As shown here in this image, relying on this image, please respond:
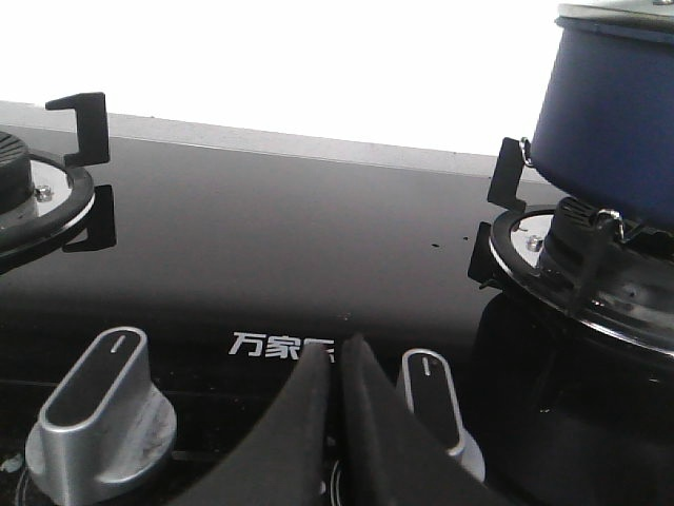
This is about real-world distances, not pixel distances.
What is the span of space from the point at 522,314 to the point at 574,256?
48 millimetres

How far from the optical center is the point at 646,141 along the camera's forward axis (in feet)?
0.807

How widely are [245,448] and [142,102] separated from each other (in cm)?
53.7

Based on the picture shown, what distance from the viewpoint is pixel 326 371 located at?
9.7cm

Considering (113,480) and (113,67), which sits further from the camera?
(113,67)

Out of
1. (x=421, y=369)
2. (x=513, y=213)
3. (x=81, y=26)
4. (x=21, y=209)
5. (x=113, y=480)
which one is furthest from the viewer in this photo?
(x=81, y=26)

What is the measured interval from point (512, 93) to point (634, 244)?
0.305 meters

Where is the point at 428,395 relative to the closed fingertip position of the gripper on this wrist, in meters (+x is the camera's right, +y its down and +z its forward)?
(0.027, 0.016, 0.039)

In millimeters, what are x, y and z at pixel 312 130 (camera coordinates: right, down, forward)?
(-27, -110, 561)

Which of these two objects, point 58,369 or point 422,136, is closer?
point 58,369

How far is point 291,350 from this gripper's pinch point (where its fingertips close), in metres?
0.123

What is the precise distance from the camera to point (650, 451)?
8.16 inches

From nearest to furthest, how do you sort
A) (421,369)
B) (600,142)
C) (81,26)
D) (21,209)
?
(421,369)
(600,142)
(21,209)
(81,26)

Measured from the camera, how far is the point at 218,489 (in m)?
0.063

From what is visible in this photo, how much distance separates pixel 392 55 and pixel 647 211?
0.336 meters

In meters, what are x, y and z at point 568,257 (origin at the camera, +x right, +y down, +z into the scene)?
(0.133, 0.015, 0.302)

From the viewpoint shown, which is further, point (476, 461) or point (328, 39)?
point (328, 39)

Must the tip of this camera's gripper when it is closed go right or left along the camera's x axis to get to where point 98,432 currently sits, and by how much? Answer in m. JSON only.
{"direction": "left", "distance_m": 0.065}

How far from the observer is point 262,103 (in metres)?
0.547

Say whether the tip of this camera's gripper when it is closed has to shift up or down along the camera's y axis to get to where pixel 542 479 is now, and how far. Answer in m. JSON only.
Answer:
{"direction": "down", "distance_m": 0.056}

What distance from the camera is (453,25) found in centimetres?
51.4

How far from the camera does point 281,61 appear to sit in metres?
0.528

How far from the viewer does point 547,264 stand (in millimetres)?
313

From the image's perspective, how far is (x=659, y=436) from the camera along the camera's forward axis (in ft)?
0.705

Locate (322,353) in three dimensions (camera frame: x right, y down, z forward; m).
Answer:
(-0.003, 0.025, 0.105)

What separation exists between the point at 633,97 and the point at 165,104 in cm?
44.4

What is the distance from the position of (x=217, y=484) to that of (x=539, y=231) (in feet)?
1.126
